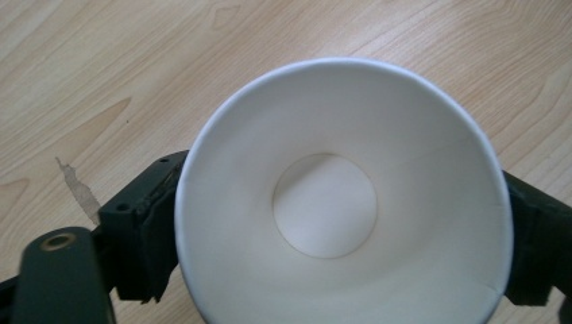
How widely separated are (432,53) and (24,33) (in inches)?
9.58

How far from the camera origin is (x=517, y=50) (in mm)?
167

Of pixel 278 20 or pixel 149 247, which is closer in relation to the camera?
pixel 149 247

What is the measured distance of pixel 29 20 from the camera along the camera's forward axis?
0.178 meters

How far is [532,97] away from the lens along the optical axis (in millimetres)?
163

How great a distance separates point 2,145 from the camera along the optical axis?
0.545 feet

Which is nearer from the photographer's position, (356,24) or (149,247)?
(149,247)

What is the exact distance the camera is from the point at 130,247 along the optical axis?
63mm

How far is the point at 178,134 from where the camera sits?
165 millimetres

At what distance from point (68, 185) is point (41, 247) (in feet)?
0.410

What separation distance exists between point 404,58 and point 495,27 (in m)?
0.058

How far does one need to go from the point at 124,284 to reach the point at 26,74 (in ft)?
0.578

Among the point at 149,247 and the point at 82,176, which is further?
the point at 82,176

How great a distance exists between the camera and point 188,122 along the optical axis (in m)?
0.165

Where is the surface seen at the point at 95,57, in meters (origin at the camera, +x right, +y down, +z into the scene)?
(-0.114, -0.062, 0.173)

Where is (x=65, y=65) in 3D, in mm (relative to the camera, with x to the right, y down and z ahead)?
(-131, -57, 173)

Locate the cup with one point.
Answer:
[337, 203]

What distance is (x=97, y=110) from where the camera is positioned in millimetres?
168
